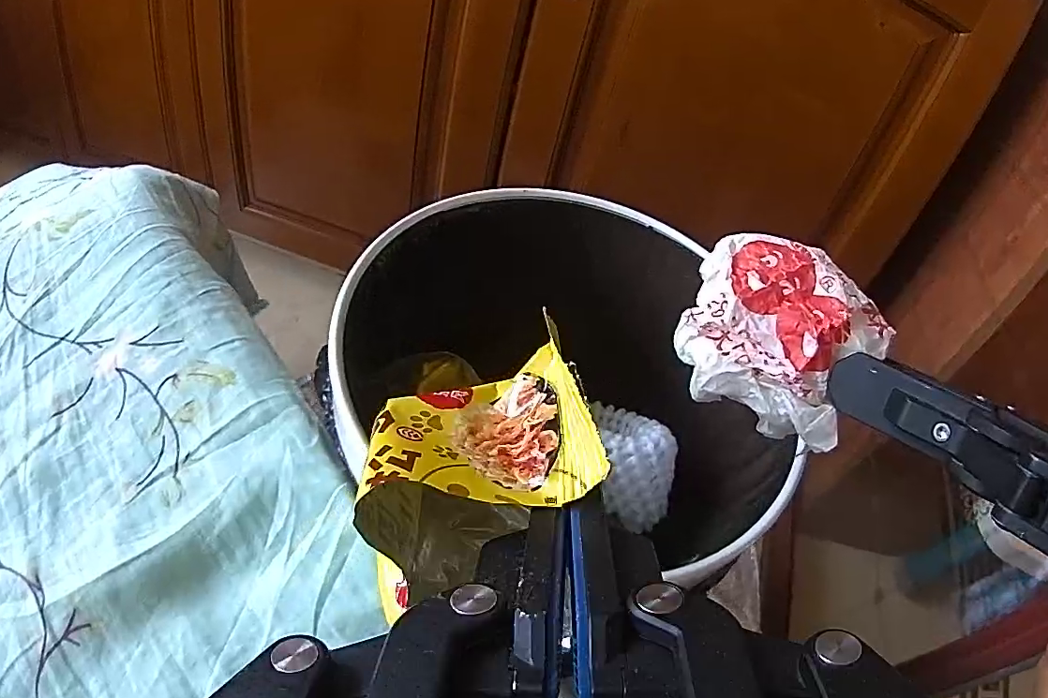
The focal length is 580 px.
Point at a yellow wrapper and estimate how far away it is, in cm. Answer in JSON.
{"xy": [454, 470], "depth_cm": 11.5}
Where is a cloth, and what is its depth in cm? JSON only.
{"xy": [95, 496], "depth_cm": 16.0}
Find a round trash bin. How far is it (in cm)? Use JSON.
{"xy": [464, 276], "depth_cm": 28.8}
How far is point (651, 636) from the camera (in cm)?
7.5
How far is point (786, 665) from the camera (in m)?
0.068
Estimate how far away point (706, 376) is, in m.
0.166
